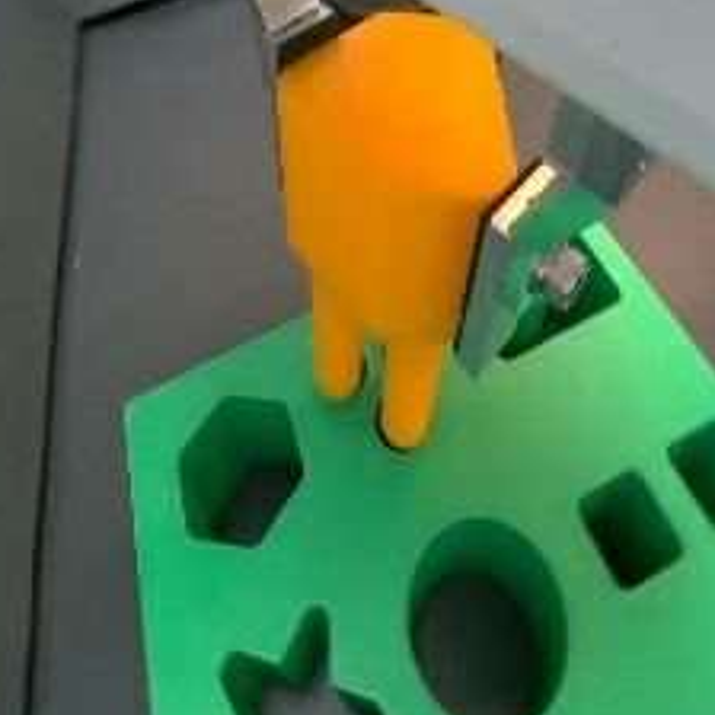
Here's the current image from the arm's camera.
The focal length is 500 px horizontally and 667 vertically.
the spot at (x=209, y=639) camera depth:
0.174 m.
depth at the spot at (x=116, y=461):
0.266 m.
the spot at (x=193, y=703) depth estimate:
0.166 m.
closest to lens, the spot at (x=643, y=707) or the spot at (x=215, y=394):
The spot at (x=643, y=707).
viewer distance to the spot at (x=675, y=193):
0.308 m.
